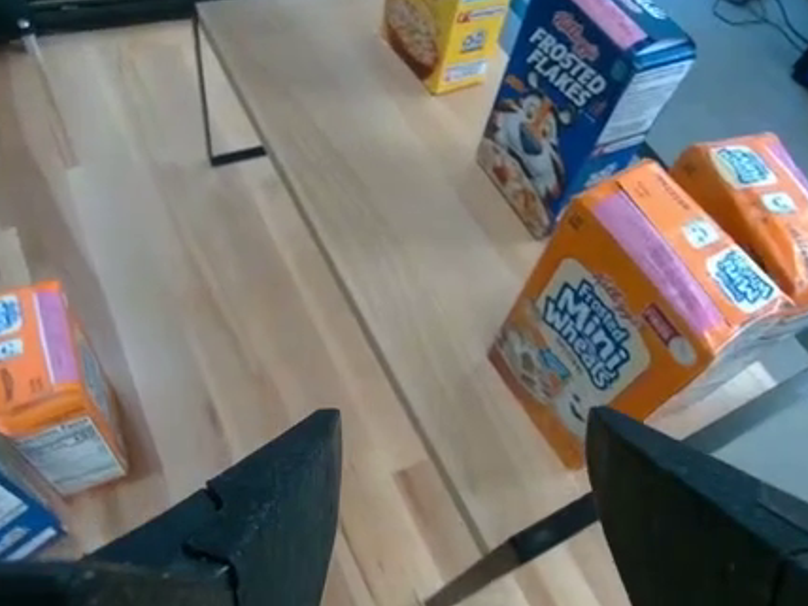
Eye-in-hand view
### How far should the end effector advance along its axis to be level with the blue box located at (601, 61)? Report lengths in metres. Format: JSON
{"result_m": 0.20}

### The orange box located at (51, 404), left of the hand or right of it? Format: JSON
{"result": "left"}

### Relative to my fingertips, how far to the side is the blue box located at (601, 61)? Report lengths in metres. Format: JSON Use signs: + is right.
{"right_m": 0.07}

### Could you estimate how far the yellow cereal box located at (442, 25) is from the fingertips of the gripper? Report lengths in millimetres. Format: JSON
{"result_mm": 330}

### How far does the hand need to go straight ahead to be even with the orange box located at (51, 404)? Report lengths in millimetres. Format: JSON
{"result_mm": 156}

